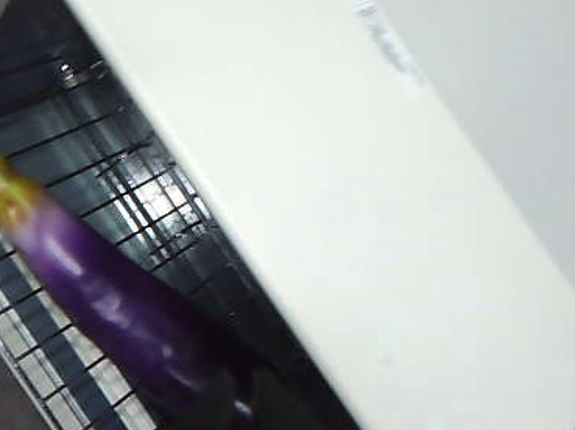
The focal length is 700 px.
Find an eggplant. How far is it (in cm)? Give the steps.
Pixel: (153, 334)
Edges: (64, 309), (113, 246)
Span in the image = √((113 − 64)² + (309 − 246)²) = 80 px
Actual span ≈ 3.5 cm
Depth = focal length × actual span / span in the image = 700 × 3.5 / 80 = 30.6 cm
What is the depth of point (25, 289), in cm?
40.8
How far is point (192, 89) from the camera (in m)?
0.288
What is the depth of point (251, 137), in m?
0.298
